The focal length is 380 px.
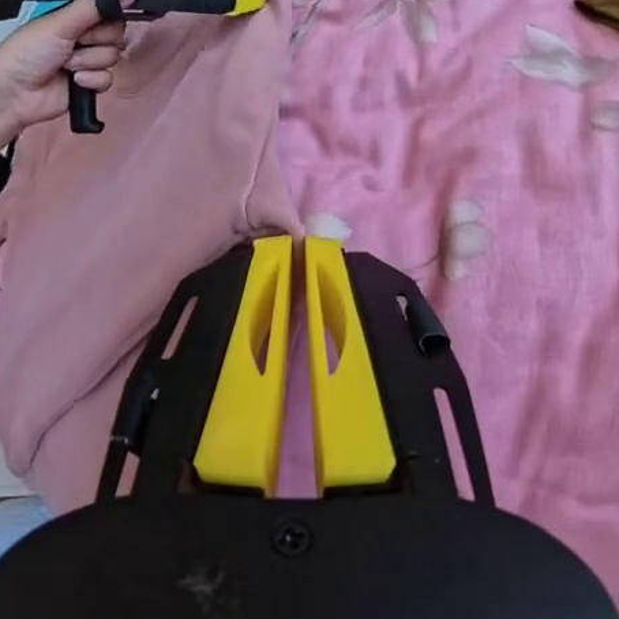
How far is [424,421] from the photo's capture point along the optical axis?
71mm

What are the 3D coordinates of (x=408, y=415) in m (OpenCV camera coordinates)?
(0.019, 0.021, 0.072)

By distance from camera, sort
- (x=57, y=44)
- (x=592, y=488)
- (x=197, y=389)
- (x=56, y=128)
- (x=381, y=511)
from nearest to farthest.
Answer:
1. (x=381, y=511)
2. (x=197, y=389)
3. (x=592, y=488)
4. (x=57, y=44)
5. (x=56, y=128)

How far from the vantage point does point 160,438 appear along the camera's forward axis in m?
0.066

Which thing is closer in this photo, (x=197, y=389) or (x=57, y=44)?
(x=197, y=389)

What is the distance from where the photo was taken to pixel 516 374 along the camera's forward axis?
127 millimetres

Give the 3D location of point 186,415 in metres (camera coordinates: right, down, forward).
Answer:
(-0.023, 0.021, 0.070)

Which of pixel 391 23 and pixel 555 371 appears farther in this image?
pixel 391 23

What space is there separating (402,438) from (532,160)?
0.411ft

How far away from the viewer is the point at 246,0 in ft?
0.650

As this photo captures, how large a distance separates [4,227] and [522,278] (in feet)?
2.020

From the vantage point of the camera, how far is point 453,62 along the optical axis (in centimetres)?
15.0

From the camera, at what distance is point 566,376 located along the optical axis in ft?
0.388

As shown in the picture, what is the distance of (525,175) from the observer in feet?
0.432

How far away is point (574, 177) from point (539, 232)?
0.089ft

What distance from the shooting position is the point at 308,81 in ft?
0.647

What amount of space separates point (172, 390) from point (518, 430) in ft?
0.385

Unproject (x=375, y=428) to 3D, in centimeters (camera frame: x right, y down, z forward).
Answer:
(1.2, 2.2, 7.0)

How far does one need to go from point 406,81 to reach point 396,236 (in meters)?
0.081

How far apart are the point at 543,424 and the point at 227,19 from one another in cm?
31.2

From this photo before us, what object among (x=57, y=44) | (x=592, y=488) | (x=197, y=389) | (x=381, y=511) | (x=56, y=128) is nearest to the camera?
(x=381, y=511)

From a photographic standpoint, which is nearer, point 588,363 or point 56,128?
point 588,363

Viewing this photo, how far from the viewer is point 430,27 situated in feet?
0.511
